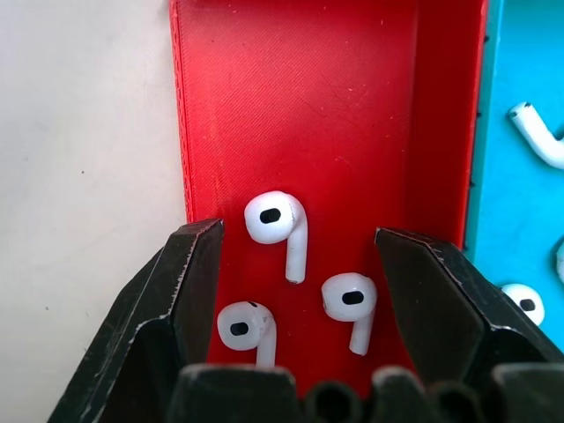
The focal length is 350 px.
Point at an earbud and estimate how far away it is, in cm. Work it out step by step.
Position in the image: (275, 216)
Edge pixels: (256, 197), (306, 256)
Apparent span = sqrt((306 - 256)^2 + (256 - 197)^2) = 77 px
Physical span ≈ 2.4 cm
Depth = focal length * physical span / apparent span = 350 * 2.4 / 77 = 10.9 cm
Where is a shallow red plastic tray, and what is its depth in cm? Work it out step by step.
Position in the image: (336, 103)
Edge pixels: (186, 197), (466, 197)
Apparent span = 466 - 186 = 280 px
Physical span ≈ 7.7 cm
Depth = focal length * physical span / apparent span = 350 * 7.7 / 280 = 9.6 cm
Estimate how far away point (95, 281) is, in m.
0.111
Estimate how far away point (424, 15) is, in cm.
9.7
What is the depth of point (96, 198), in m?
0.108
